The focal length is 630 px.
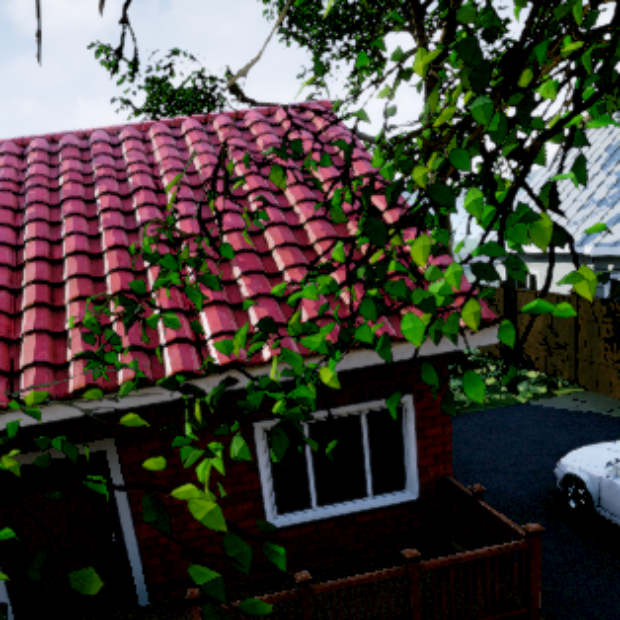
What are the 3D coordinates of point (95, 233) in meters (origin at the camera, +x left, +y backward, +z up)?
(2.89, -8.59, 0.99)

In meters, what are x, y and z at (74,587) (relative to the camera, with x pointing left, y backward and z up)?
(0.33, -0.79, -0.38)

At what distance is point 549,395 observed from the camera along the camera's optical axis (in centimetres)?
1669

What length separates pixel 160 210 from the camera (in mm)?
9161

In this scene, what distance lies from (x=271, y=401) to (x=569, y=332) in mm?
12086

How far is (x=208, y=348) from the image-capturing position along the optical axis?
684cm

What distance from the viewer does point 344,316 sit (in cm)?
734

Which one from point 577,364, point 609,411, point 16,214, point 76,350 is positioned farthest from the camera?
point 577,364

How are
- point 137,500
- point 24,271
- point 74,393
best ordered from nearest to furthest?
point 74,393 → point 137,500 → point 24,271

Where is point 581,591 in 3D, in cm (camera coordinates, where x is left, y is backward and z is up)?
(-353, -805, -366)

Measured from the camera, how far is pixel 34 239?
831 cm

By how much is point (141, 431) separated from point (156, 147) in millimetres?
5333

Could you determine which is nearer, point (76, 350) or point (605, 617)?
point (76, 350)

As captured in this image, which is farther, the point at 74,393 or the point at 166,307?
the point at 166,307

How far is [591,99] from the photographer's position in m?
2.64

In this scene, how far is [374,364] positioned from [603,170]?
52.3 feet

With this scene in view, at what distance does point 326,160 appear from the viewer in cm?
342

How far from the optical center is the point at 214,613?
2.62ft

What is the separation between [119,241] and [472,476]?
309 inches

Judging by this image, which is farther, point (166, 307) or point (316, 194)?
point (316, 194)

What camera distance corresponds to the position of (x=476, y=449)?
1345cm

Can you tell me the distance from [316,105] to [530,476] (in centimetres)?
769

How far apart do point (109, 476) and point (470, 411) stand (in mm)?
11074
